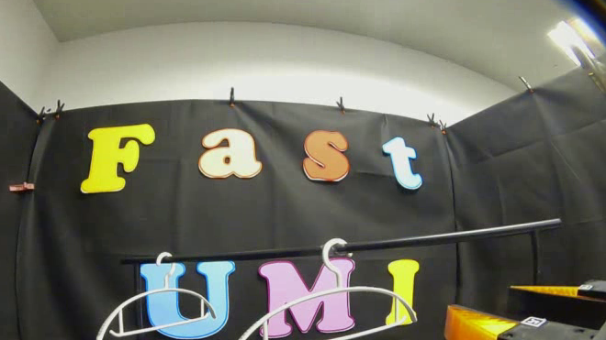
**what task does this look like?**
Handling clothes hangers on a rod

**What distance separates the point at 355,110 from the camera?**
It's 143 centimeters away.

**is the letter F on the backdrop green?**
No, the F is yellow.

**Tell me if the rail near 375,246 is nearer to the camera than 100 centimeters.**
Yes

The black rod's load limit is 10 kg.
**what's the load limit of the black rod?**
10 kg

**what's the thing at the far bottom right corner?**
It's a pair of gripper fingers, orange and black.

